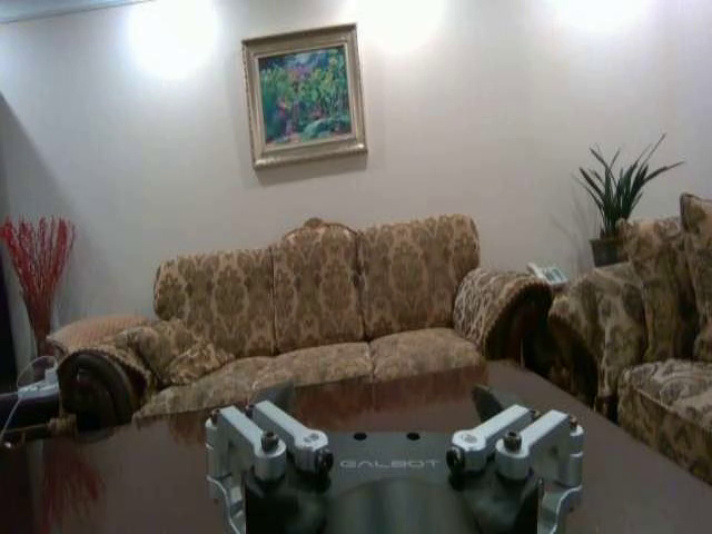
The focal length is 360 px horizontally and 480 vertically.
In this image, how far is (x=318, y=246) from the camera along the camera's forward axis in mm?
2256

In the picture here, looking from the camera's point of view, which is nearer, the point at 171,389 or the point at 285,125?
the point at 171,389

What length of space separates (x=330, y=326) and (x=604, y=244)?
1788mm

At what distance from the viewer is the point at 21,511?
0.780 m

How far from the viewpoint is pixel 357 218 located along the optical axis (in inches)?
100.06

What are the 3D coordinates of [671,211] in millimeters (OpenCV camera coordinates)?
(2191, -325, 2492)

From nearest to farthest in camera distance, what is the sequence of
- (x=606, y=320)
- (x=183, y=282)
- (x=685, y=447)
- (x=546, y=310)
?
(x=685, y=447) < (x=606, y=320) < (x=546, y=310) < (x=183, y=282)

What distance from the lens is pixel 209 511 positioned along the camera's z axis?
680 mm

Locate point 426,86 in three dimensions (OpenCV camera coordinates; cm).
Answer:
(48.0, -97.9, 250.7)

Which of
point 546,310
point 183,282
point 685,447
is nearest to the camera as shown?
point 685,447

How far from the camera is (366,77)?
8.212ft

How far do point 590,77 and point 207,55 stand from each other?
2.667 meters

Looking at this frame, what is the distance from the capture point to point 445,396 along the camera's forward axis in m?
1.048

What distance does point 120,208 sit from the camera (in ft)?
8.258

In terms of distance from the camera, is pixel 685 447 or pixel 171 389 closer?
pixel 685 447

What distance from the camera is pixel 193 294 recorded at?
87.04 inches

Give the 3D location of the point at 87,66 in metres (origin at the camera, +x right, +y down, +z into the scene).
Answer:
(-1.862, -1.077, 2.483)

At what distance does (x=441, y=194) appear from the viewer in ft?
8.321

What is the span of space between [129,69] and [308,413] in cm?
242.6

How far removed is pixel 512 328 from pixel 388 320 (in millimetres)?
743

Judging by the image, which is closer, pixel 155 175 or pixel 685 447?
pixel 685 447

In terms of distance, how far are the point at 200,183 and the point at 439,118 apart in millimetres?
1699

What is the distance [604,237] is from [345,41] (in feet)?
6.473
